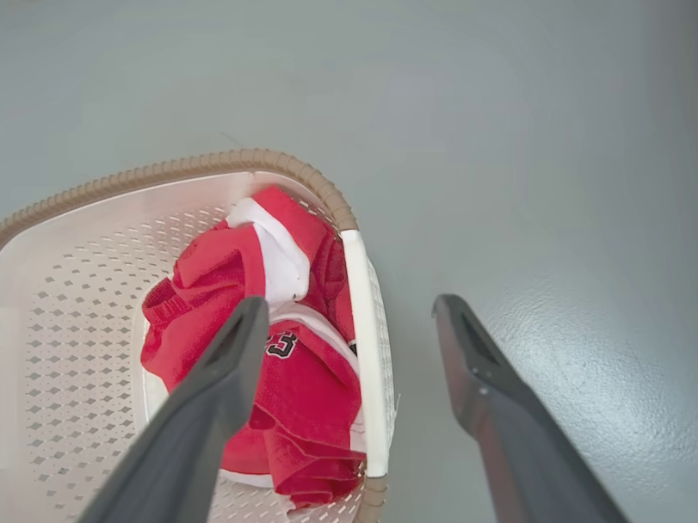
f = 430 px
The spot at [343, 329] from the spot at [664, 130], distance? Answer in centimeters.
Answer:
26.6 cm
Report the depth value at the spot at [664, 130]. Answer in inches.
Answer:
11.9 in
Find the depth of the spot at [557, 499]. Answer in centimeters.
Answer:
6.0 cm
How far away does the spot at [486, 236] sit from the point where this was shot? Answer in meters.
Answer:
0.322 m
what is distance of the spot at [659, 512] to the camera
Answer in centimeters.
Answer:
25.7 cm
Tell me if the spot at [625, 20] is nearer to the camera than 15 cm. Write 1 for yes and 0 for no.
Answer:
0
